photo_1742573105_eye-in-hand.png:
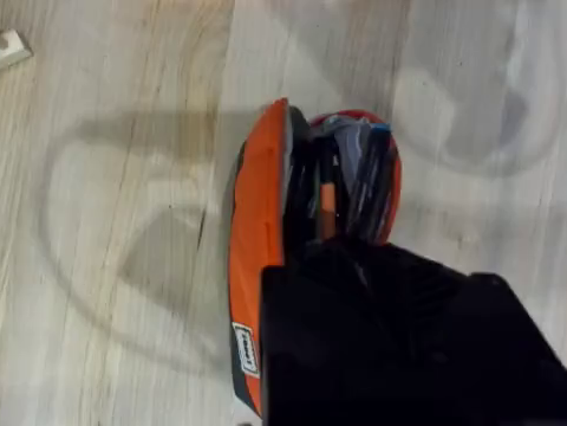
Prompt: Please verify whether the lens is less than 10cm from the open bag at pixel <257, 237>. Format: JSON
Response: {"result": false}

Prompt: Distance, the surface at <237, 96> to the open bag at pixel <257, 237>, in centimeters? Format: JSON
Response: {"result_cm": 13.3}

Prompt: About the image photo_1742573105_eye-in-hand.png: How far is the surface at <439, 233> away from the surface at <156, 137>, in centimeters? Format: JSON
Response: {"result_cm": 23.8}

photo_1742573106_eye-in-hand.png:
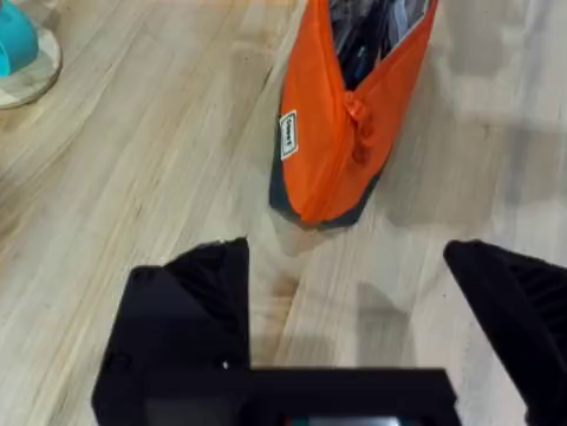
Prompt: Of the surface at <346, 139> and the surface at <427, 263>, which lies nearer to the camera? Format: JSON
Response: {"result": "surface at <346, 139>"}

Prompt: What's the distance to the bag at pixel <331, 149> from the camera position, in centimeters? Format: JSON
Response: {"result_cm": 29.7}

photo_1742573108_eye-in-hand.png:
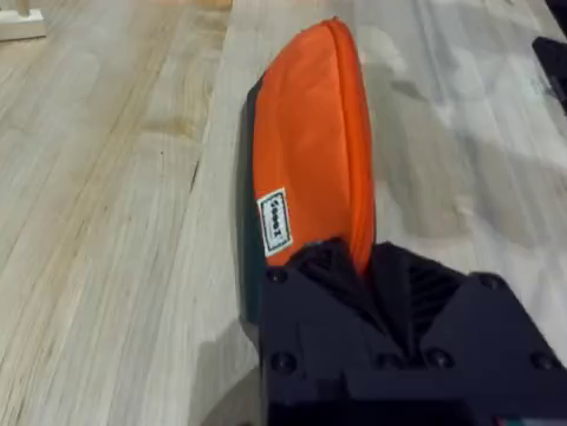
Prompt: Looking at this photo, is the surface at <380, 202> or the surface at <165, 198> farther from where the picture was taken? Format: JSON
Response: {"result": "surface at <380, 202>"}

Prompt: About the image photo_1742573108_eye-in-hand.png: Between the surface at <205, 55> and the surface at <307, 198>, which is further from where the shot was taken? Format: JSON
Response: {"result": "surface at <205, 55>"}

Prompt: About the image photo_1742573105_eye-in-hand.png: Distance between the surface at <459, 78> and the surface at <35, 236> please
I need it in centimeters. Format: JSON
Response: {"result_cm": 35.5}

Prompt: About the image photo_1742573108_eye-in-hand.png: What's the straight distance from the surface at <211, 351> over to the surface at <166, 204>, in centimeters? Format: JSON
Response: {"result_cm": 10.3}

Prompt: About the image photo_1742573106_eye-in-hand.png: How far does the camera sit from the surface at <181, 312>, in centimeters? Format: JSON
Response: {"result_cm": 12.0}

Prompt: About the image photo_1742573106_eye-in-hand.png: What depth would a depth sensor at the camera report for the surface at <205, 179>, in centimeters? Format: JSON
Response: {"result_cm": 37.0}

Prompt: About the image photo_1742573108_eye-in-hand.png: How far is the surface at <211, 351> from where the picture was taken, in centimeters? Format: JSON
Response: {"result_cm": 23.7}

